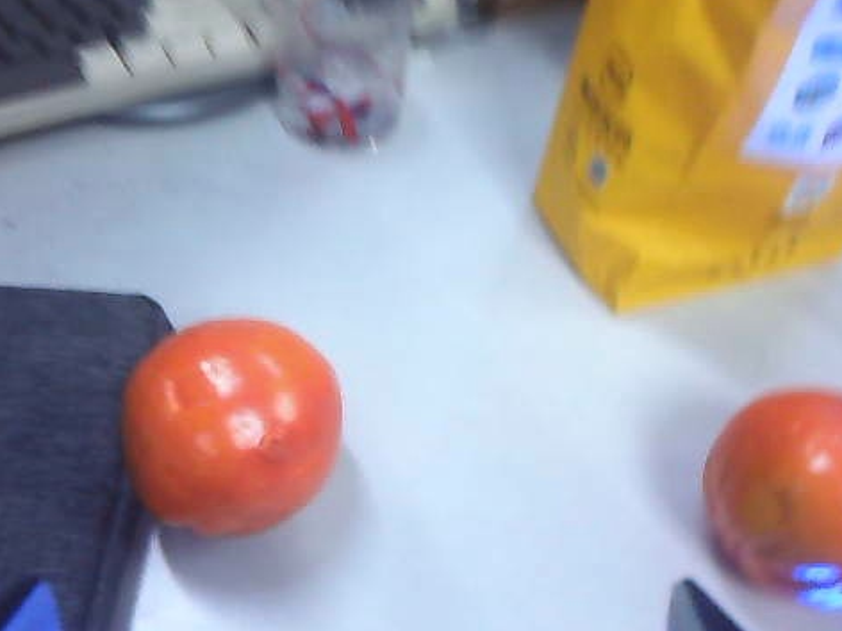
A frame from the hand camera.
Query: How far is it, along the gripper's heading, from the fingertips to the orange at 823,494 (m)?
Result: Roughly 0.133 meters ahead of the tips.
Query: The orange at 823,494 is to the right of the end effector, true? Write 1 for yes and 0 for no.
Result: 1
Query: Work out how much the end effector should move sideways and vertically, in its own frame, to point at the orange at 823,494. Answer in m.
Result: It's 0.134 meters right and 0.115 meters down.
